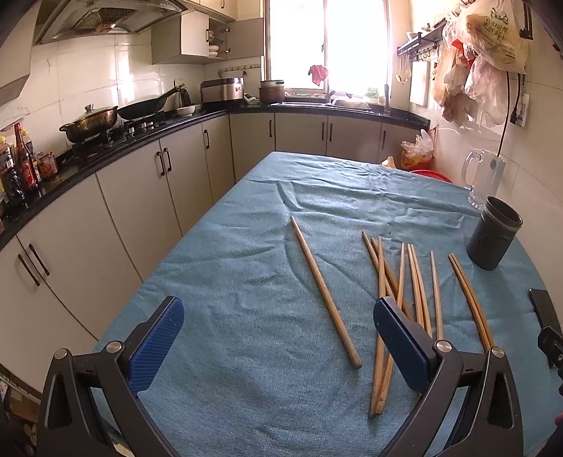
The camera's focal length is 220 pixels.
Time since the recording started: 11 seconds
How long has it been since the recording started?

It has been 11 seconds since the recording started.

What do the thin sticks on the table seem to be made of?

Wood or bamboo

Tell me which of pixel (139, 352) and the single chopstick located at (324, 290) sits nearer to the lens.

pixel (139, 352)

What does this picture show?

It shows a kitchen with a cloth-covered table in the middle, where several wooden sticks lie near a dark cup, and gripper fingers at the bottom edge.

Determine the distance from the single chopstick located at (324, 290) to pixel (139, 352). I need it in cm. Number only.

20.3

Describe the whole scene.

A table with a blue-grey cloth stands in a kitchen, with thin wooden sticks, a dark cup and a clear pitcher on it. Light cabinets with dark countertops run along the left and back, with pans on the stove and a bright window behind. Plastic bags hang on the right wall, and black gripper fingers with blue pads reach in from the bottom.

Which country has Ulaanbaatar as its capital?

Mongolia

